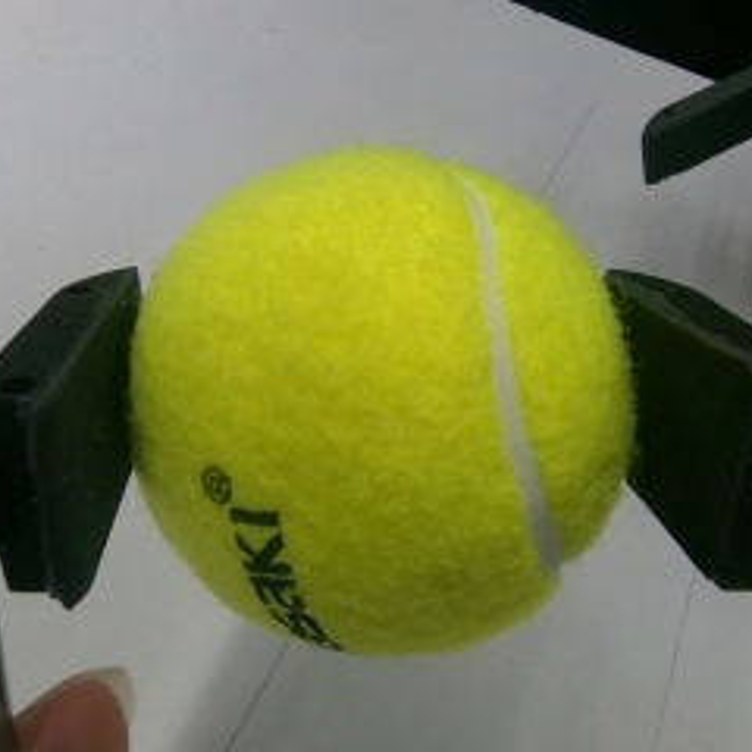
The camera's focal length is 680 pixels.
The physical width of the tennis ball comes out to six centimetres.
